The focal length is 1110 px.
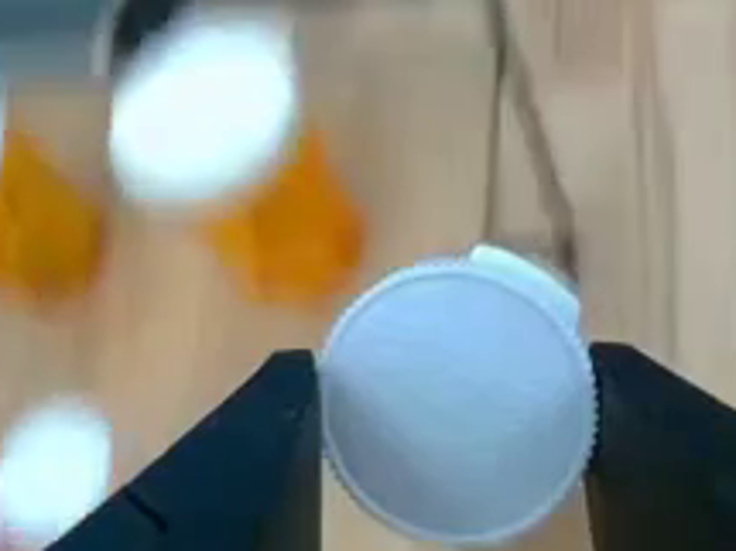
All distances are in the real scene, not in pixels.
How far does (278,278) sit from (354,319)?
18.8cm

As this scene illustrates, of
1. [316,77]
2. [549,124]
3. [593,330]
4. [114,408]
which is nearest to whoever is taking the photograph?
[114,408]

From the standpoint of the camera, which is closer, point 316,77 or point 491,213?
point 491,213

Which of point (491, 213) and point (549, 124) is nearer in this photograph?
point (491, 213)

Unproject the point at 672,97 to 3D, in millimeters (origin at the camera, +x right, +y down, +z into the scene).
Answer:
(126, -74, 459)

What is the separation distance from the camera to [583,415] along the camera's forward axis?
0.317 feet

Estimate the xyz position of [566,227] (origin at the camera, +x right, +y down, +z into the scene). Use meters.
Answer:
(0.079, -0.020, 0.447)

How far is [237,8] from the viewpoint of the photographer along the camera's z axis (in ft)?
1.810

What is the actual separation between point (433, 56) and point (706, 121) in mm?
177

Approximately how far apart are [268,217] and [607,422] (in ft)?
0.577

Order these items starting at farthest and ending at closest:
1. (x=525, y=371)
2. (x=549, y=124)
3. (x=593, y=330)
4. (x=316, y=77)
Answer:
(x=549, y=124) → (x=593, y=330) → (x=316, y=77) → (x=525, y=371)

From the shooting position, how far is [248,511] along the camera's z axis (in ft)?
0.237

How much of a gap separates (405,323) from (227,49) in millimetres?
170

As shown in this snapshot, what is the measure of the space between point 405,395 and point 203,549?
0.034 metres

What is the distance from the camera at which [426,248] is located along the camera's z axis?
29.2 cm

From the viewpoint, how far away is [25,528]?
0.721 feet

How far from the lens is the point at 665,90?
1.513 feet

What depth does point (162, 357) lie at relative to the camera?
11.76 inches

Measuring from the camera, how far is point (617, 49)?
0.477 metres

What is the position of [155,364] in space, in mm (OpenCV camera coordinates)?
(-57, 24, 299)

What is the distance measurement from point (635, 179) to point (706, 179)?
0.028m

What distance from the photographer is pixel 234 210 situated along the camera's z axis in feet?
0.838

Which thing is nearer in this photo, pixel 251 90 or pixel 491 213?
pixel 251 90
